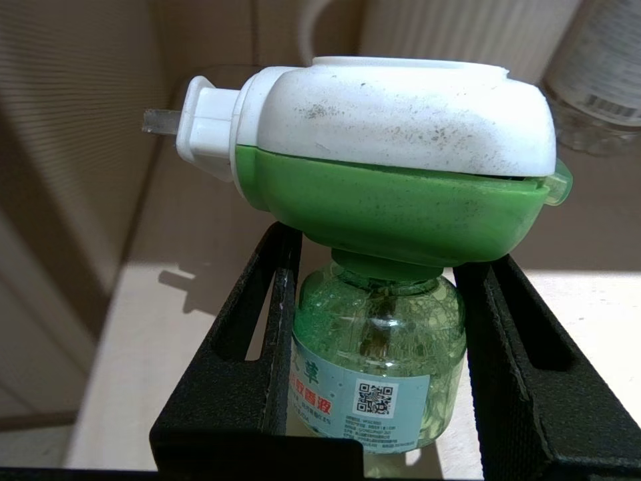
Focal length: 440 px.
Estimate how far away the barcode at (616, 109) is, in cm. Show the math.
Physical size ≈ 2.5 cm
Edge pixels: (586, 99), (633, 115)
Apparent size = √((633 − 586)² + (115 − 99)²) = 50 px
Distance from the camera = focal length × physical size / apparent size = 440 × 2.5 / 50 = 22.0 cm
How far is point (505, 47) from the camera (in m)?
0.178
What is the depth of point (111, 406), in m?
0.140
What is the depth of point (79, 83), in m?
0.132
